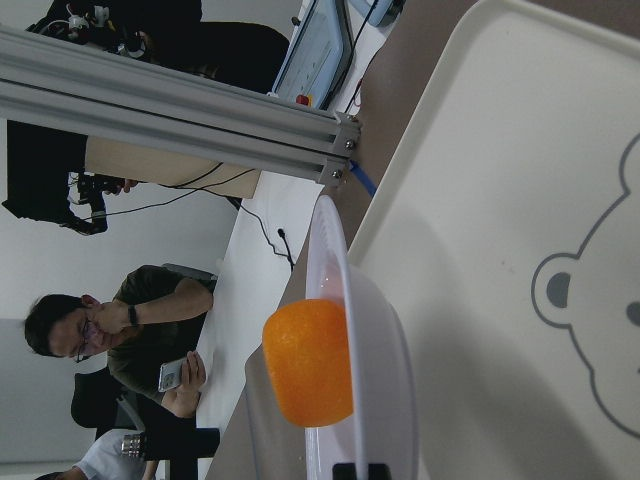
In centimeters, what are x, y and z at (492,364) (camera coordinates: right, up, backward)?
(9.5, -6.9, -25.4)

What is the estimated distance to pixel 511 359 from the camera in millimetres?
243

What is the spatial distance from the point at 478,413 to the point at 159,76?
33.0 centimetres

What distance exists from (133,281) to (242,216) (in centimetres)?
51.9

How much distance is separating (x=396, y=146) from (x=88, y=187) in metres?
1.016

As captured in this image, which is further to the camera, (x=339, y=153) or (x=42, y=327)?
(x=42, y=327)

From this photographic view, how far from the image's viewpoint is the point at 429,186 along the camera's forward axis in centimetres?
33.1

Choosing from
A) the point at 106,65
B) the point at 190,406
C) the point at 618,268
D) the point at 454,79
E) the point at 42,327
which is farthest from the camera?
the point at 190,406

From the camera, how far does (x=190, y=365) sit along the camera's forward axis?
1.275m

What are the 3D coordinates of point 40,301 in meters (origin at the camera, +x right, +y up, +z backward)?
(-0.813, -0.184, -1.338)

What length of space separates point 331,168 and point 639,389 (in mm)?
316

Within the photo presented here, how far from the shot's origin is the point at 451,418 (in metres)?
0.277

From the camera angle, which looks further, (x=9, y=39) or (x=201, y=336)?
(x=201, y=336)

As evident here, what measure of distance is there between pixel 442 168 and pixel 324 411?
195mm

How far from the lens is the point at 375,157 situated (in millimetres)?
405

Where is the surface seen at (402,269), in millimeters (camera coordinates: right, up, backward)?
(62, -23, -347)

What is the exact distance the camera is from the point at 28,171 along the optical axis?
0.957 m

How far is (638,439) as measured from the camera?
18.1cm

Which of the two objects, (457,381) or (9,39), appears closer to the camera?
(457,381)

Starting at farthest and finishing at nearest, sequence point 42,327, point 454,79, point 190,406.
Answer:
point 190,406 → point 42,327 → point 454,79

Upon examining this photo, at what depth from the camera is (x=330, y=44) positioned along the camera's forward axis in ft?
2.322

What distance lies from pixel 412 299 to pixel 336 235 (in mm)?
149

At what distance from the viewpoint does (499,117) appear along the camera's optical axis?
0.277 metres
